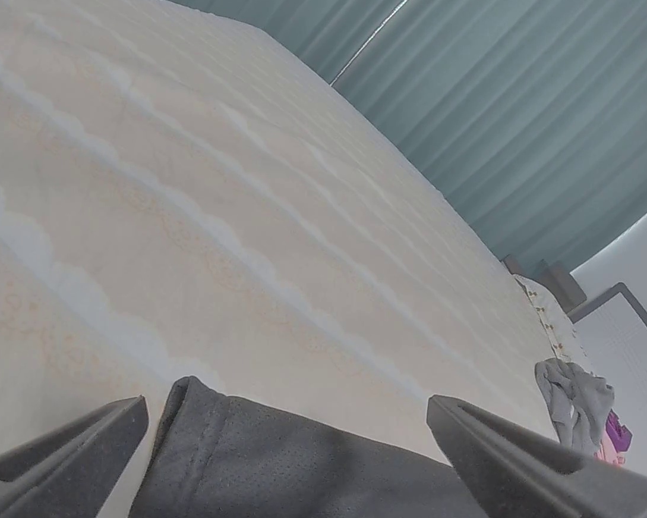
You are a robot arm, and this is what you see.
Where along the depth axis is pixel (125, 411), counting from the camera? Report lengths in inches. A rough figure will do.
The depth is 3 in.

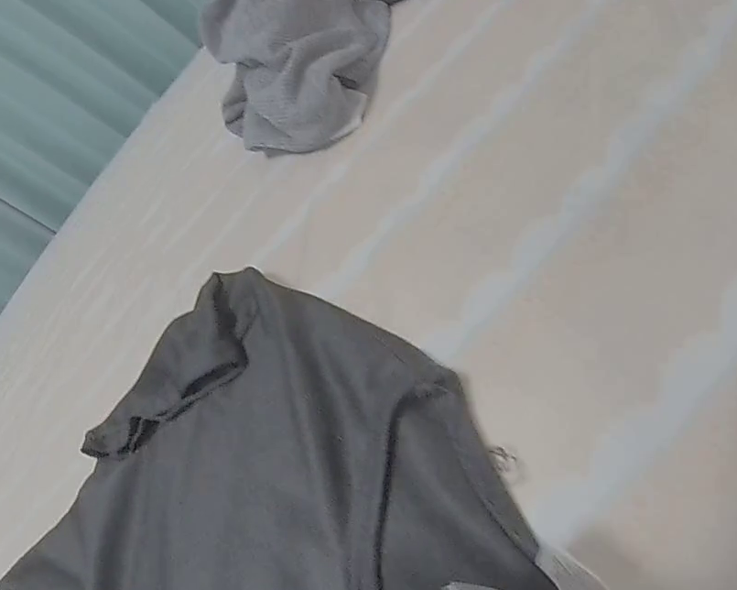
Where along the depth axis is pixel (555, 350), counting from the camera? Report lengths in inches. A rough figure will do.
The depth is 6 in.

